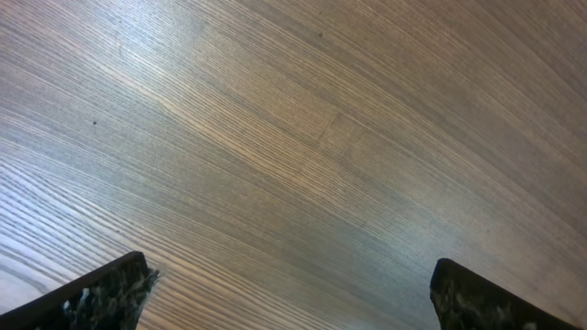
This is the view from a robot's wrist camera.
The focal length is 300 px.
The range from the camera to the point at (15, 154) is 29cm.
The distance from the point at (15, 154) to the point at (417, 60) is 43cm.
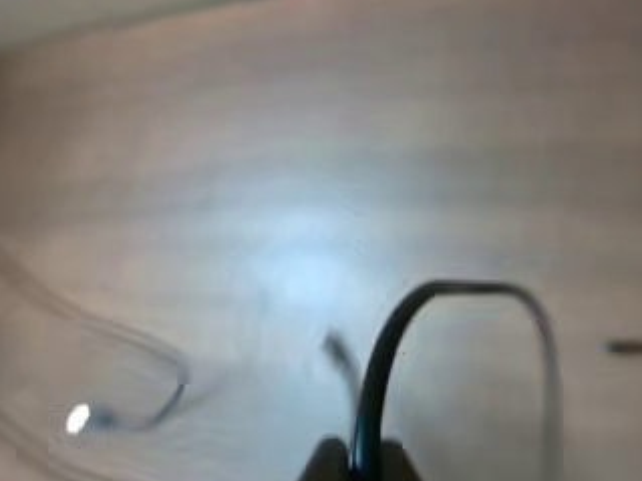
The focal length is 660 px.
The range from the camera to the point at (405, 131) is 56cm.
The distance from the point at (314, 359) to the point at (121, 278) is 26cm.
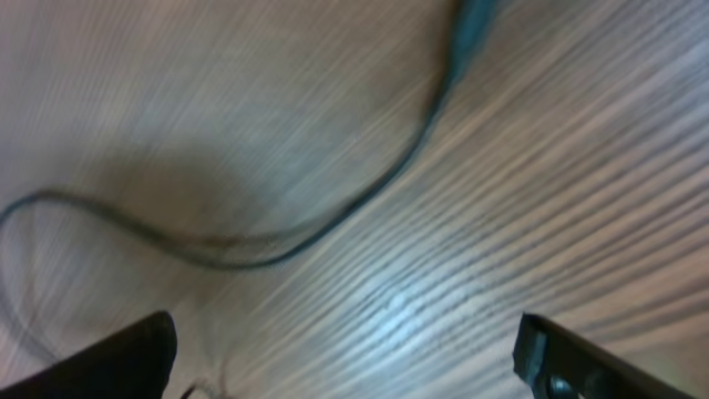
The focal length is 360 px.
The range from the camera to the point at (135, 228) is 22cm.
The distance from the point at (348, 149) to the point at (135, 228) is 14cm.
